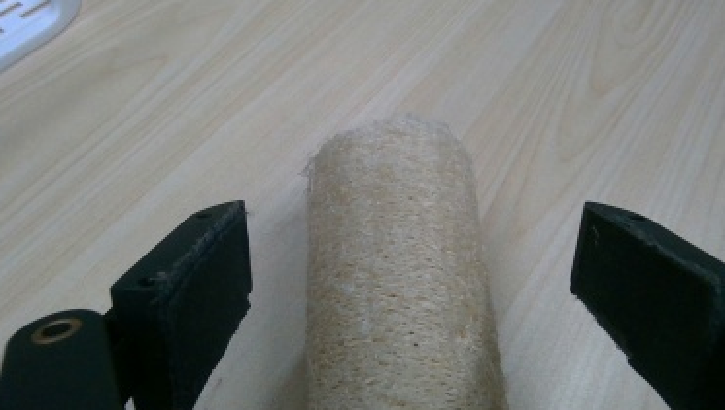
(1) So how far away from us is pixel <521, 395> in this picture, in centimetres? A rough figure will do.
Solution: 13
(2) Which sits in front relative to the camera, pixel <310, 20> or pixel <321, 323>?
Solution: pixel <321, 323>
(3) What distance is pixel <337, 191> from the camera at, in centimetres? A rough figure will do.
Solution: 11
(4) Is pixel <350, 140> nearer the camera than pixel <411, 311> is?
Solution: no
